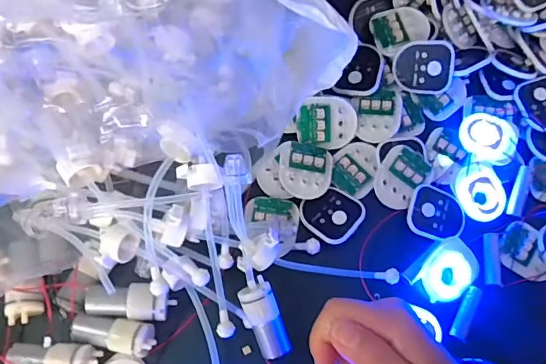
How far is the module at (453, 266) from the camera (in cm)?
42.2
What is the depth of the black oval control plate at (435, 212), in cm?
43.5
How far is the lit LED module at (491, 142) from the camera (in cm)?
45.1
